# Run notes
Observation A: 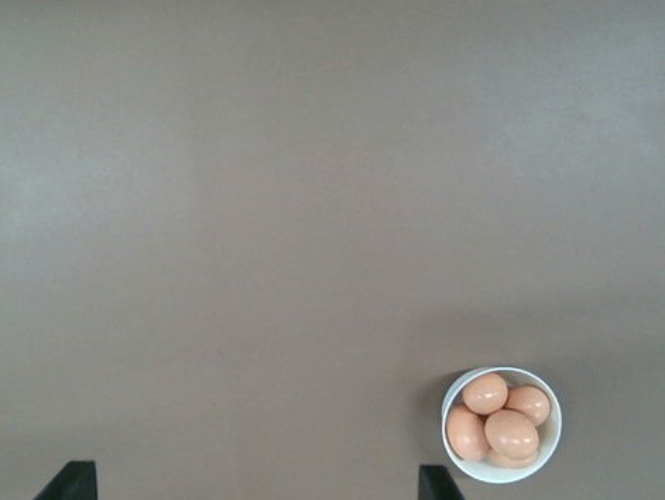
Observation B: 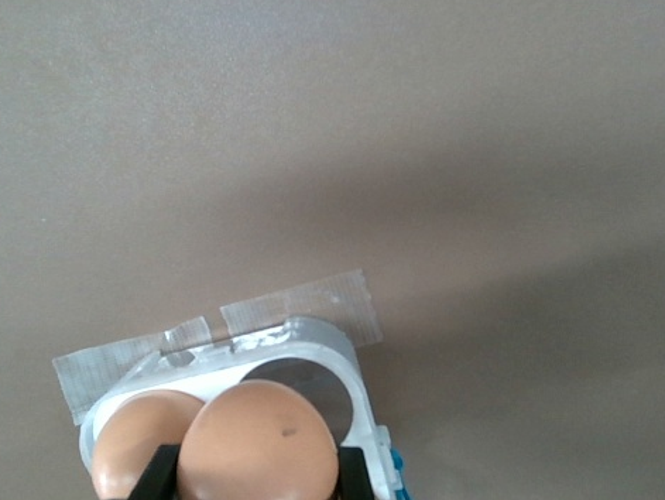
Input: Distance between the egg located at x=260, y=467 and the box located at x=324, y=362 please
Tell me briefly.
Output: Roughly 5.6 centimetres.
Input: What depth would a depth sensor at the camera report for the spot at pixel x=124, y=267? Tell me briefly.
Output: I'd say 20.5 centimetres.
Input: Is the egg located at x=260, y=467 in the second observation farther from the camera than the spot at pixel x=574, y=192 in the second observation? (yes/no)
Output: no
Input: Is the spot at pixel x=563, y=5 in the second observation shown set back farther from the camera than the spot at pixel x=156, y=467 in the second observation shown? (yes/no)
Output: yes
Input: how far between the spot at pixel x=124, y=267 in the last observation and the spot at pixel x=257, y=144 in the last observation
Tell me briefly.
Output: Best guess: 6.9 centimetres.
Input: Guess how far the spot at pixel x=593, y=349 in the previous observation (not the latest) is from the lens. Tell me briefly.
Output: Roughly 58.7 centimetres.
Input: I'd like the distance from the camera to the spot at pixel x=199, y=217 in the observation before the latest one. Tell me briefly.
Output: 55.1 centimetres or so.
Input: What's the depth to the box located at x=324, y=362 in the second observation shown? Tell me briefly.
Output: Close to 18.0 centimetres.
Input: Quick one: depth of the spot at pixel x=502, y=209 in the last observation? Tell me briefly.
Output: The depth is 20.2 centimetres.
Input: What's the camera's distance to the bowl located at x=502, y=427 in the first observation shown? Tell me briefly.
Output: Estimated at 51.6 centimetres.
